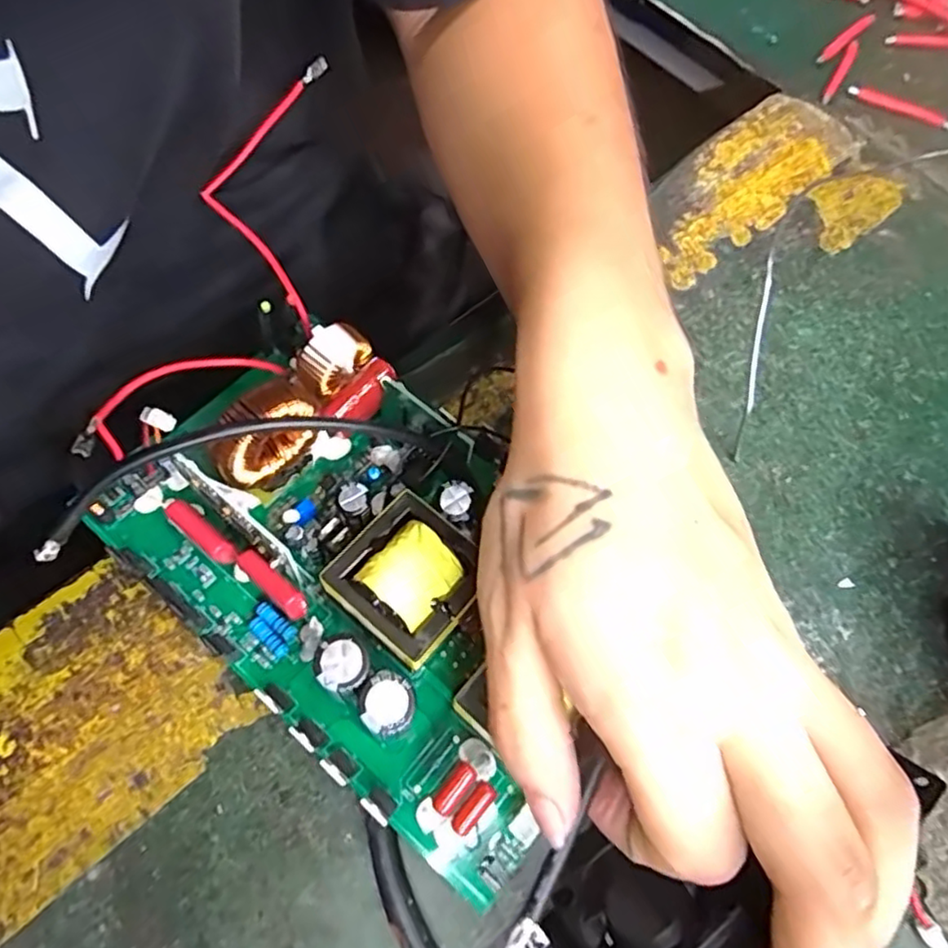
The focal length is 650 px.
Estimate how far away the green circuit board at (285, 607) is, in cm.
23.4
